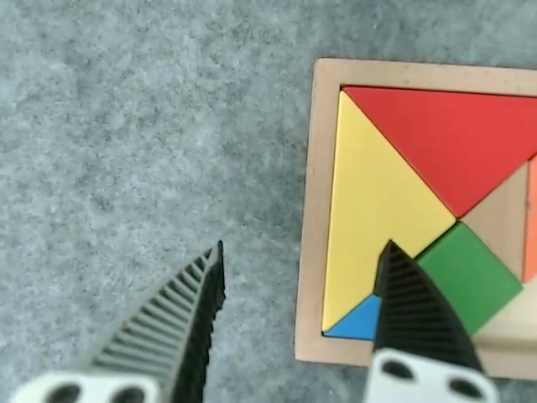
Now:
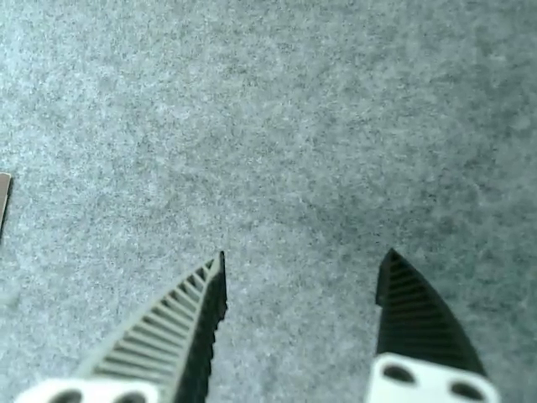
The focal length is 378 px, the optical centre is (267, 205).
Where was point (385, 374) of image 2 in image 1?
on the gripper
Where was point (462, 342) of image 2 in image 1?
on the gripper
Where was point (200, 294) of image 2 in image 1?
on the gripper
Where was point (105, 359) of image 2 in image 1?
on the gripper
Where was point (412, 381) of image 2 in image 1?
on the gripper
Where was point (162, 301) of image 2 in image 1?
on the gripper
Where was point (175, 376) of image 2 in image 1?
on the gripper
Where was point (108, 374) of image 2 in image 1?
on the gripper
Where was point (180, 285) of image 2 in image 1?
on the gripper
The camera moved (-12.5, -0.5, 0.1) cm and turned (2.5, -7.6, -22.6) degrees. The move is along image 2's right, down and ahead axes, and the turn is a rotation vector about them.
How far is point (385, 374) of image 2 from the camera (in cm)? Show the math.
Match in image 1: it moves with the camera, so can't triangulate
Depth by eye: about 7.6 cm
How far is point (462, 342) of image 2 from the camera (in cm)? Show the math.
Match in image 1: it moves with the camera, so can't triangulate
Depth by eye: about 8.5 cm
